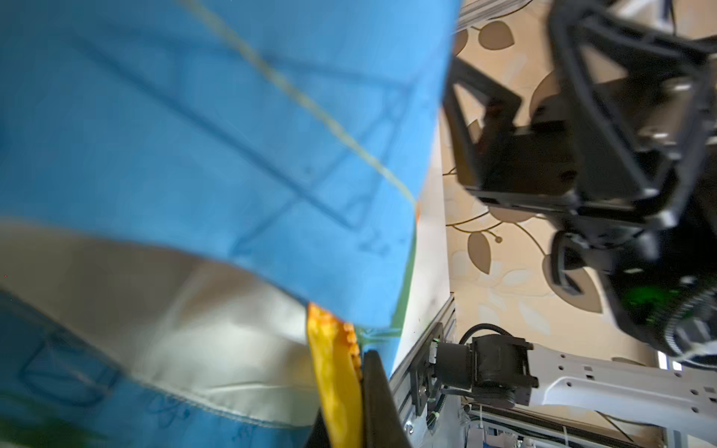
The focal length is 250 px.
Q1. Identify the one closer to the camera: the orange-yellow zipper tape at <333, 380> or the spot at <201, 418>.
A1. The orange-yellow zipper tape at <333, 380>

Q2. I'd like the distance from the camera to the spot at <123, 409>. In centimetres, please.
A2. 8.6 centimetres

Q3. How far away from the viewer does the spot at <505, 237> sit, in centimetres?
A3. 67.1 centimetres

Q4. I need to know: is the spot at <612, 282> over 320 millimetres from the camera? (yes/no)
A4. No

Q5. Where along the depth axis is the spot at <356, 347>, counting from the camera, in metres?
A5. 0.083 metres

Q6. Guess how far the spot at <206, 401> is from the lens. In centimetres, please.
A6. 11.4 centimetres

